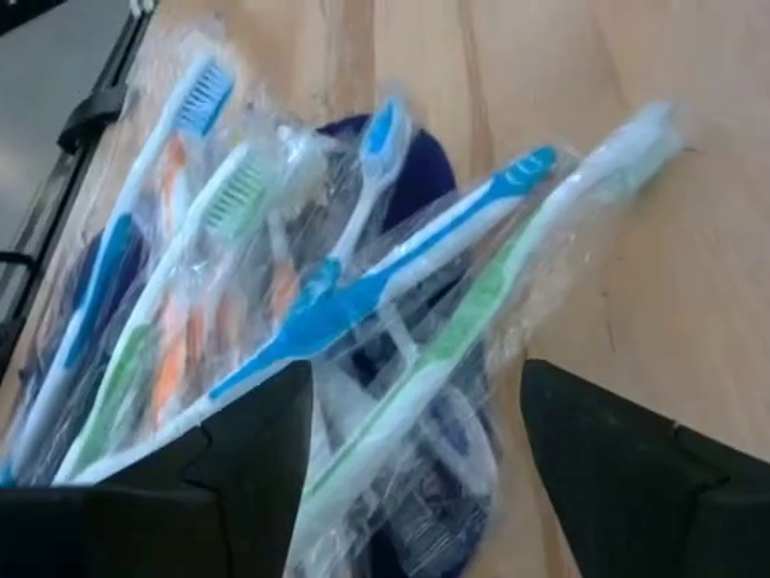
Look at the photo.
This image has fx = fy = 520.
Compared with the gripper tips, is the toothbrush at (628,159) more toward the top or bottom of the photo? top
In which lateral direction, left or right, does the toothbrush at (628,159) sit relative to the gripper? right
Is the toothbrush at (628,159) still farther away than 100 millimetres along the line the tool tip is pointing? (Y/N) N
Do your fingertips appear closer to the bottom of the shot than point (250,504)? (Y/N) N
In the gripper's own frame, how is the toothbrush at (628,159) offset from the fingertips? right: 68 millimetres; up: 38 millimetres; forward: 62 millimetres
